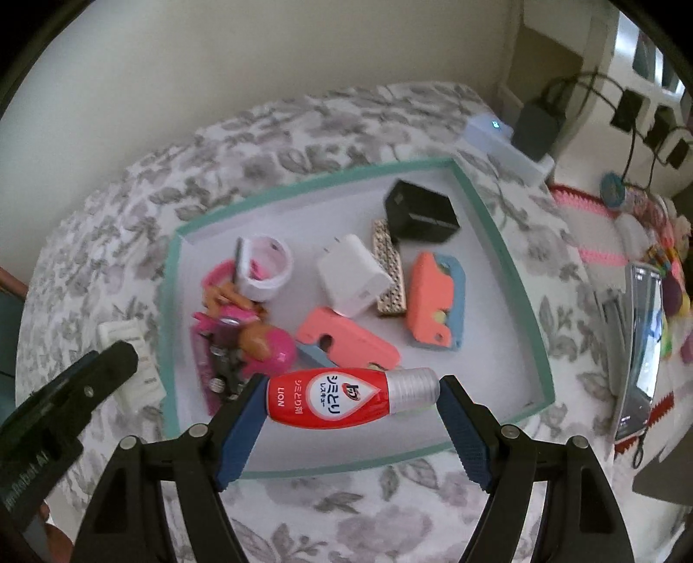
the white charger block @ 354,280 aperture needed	4.0 centimetres
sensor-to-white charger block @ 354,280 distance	17.3 centimetres
